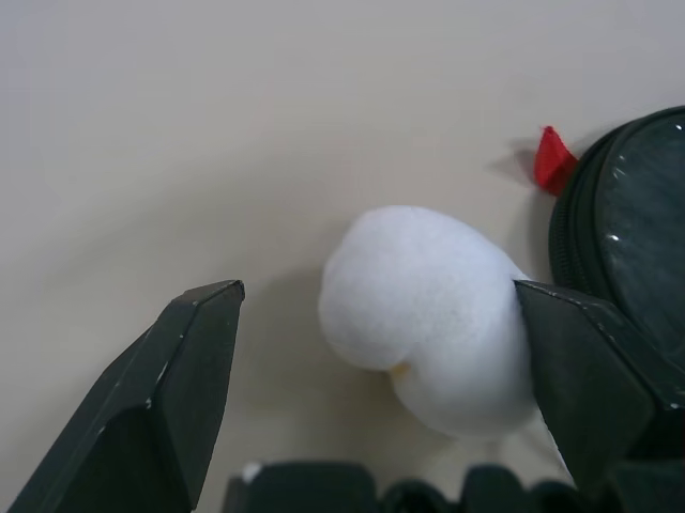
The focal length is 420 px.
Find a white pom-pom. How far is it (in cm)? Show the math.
Pixel: (428, 316)
Edge pixels: (343, 240), (532, 393)
Span in the image = √((532 − 343)² + (393 − 240)²) = 243 px
Real span ≈ 5.3 cm
Depth = focal length × real span / span in the image = 420 × 5.3 / 243 = 9.2 cm
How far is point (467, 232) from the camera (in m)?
0.103
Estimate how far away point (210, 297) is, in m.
0.081
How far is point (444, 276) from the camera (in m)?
0.093
